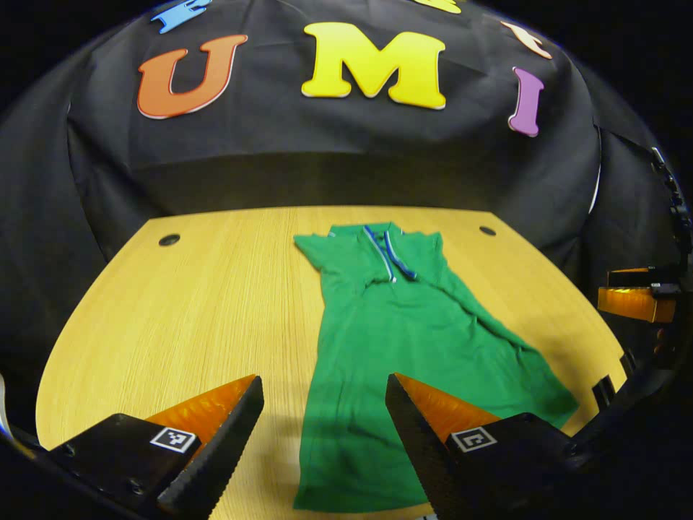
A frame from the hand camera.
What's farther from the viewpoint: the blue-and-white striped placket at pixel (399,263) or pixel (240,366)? blue-and-white striped placket at pixel (399,263)
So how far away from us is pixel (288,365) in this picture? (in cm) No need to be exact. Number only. 22
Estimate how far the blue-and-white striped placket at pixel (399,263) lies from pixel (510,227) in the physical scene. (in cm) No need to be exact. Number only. 54
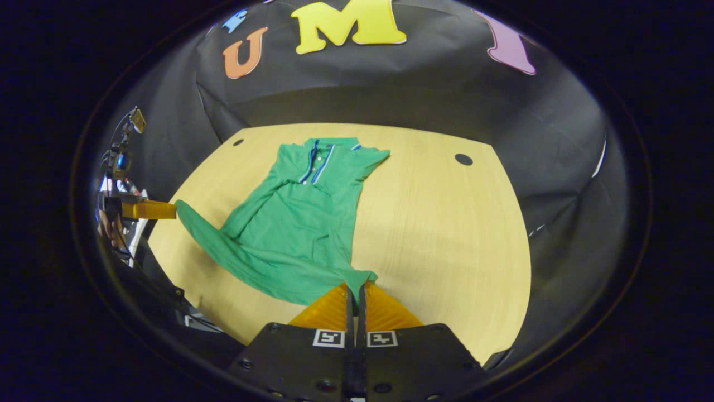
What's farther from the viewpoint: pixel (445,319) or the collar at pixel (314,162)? collar at pixel (314,162)
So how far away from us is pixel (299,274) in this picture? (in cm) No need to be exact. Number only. 24
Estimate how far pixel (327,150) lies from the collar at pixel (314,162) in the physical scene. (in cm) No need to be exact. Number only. 6
